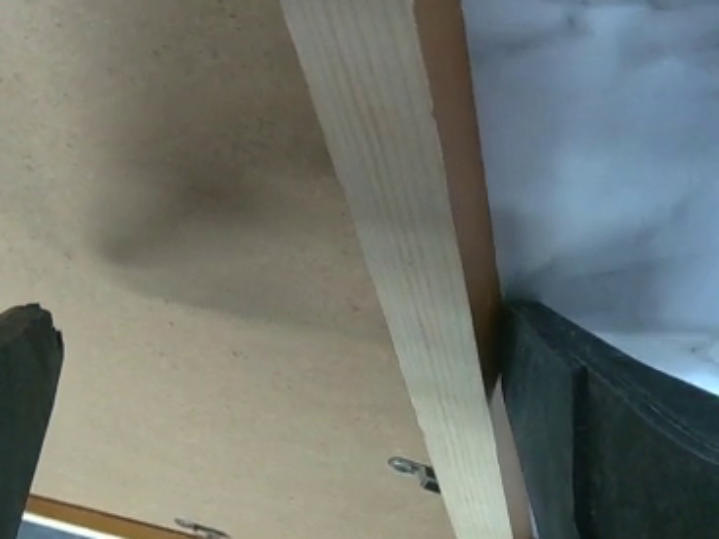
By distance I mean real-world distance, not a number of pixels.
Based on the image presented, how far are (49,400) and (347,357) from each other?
6.7cm

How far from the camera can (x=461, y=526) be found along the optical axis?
0.654 ft

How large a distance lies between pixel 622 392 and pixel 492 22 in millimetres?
50

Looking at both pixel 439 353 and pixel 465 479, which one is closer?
pixel 439 353

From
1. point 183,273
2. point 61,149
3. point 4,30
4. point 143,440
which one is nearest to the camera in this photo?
point 4,30

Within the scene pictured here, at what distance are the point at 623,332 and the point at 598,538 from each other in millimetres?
56

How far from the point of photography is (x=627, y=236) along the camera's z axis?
12.8cm

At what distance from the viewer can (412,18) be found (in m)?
0.085

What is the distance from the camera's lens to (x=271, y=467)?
0.248 metres

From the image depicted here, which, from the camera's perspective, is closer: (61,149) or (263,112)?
(263,112)

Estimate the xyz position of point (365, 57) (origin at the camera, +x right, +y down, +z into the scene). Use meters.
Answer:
(0.001, -0.026, 0.092)

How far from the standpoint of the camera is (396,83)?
9.4cm

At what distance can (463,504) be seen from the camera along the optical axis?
0.615ft

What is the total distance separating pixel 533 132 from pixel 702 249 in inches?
1.40

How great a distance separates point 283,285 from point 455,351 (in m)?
0.043

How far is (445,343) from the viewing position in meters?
0.136

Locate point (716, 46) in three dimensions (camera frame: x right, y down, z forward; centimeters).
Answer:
(4.4, -2.8, 9.6)

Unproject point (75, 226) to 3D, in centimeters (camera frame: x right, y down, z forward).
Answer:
(-6.3, -1.0, 16.7)

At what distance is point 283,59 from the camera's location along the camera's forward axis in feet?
0.371

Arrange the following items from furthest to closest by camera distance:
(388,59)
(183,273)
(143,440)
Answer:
(143,440) > (183,273) > (388,59)

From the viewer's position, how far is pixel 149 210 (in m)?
0.154

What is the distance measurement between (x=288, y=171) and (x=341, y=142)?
3.1 centimetres

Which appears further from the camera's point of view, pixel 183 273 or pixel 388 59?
pixel 183 273
